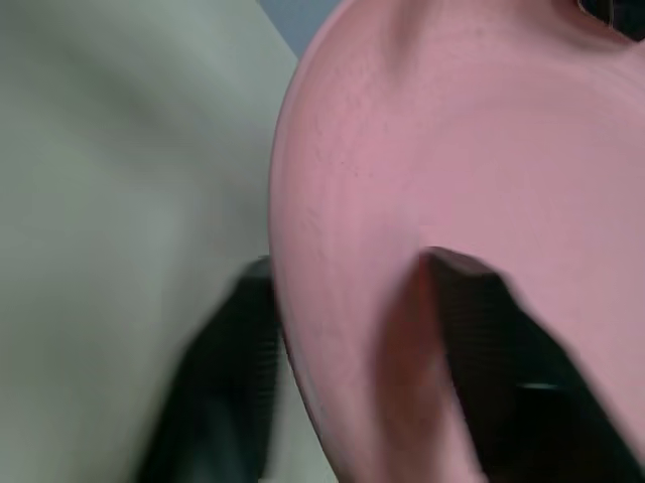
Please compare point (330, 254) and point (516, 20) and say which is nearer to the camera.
point (330, 254)
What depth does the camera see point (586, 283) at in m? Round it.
0.12
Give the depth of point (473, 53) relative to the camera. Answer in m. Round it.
0.13
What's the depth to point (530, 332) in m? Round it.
0.07
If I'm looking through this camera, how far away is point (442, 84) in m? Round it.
0.13
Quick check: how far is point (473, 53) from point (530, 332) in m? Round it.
0.10
